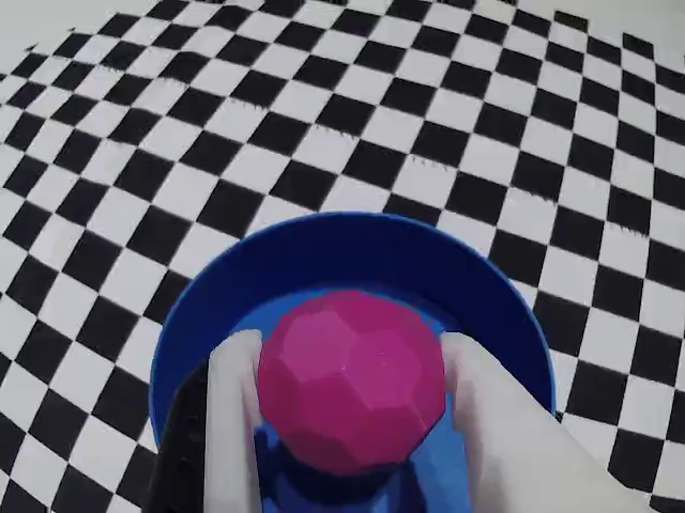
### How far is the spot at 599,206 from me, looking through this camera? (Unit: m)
Its depth is about 0.215 meters.

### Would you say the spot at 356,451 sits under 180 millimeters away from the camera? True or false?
True.

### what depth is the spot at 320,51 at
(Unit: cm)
The camera is 24.9 centimeters from the spot at 320,51.

